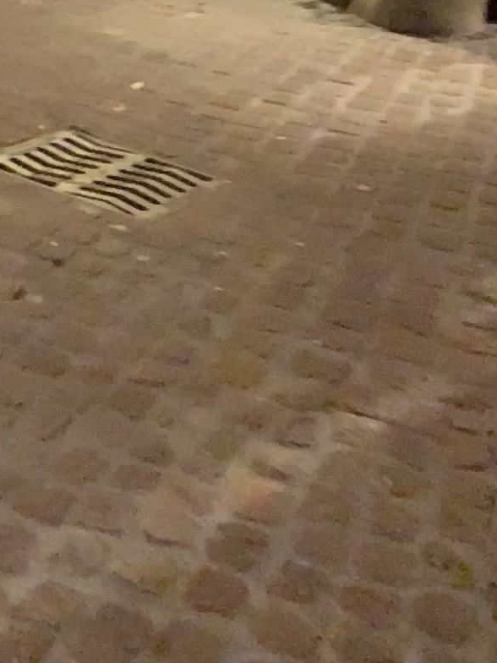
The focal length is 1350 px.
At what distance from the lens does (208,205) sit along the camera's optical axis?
3.14 m

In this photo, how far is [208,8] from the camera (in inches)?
182

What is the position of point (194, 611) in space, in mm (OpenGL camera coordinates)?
(-74, -376, -1901)

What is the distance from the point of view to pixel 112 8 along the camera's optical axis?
14.8 feet

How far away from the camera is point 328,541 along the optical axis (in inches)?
82.0

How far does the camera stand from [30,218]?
297cm

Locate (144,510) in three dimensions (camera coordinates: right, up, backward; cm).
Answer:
(-16, -27, -209)

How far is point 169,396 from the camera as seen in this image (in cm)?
239

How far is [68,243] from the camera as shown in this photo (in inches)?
113

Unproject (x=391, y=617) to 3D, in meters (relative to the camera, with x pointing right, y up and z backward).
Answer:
(0.19, -0.39, -1.95)

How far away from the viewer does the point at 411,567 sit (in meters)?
2.06

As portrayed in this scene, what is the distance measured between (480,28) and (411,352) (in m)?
2.23

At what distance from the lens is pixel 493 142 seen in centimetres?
367
